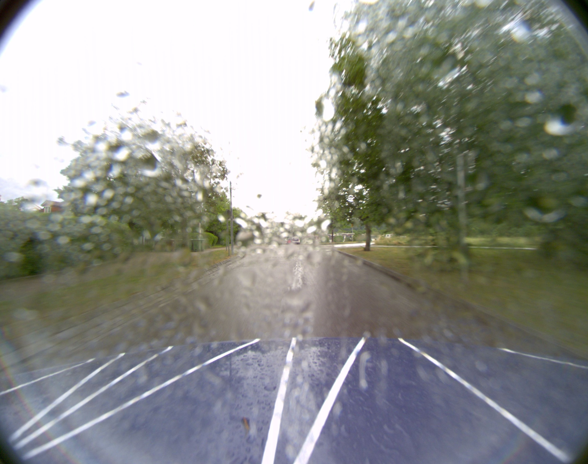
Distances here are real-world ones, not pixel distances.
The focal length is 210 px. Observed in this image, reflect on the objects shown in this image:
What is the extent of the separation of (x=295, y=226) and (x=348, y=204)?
4053 centimetres

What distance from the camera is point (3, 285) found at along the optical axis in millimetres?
6470

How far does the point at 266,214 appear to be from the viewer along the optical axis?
39.6 metres

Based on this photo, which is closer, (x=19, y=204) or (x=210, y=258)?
(x=210, y=258)

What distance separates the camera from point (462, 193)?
4.89 metres

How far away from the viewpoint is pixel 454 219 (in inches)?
218

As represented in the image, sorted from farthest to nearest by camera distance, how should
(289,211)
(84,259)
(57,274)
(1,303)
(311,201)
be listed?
(289,211) > (311,201) > (84,259) > (57,274) > (1,303)

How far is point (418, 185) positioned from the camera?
633 cm

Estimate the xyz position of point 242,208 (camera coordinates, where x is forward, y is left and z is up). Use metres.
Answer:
(59.27, 14.99, 7.44)

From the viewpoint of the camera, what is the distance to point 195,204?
915 cm

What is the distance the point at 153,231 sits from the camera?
30.3 metres

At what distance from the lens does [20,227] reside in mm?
6932

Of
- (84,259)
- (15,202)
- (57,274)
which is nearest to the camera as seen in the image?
(57,274)

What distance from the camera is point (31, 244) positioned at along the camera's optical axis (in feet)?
23.6

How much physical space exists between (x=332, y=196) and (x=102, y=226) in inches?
512

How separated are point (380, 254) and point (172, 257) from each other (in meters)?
13.2

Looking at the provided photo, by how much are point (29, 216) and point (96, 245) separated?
2454mm

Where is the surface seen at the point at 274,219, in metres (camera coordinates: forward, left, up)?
(38.76, 3.96, 2.84)

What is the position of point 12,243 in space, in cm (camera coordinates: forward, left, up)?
(657, 899, -29)

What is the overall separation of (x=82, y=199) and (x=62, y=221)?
9671 millimetres

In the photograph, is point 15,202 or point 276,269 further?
point 15,202

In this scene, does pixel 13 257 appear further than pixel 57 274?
No

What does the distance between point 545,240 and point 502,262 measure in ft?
7.87
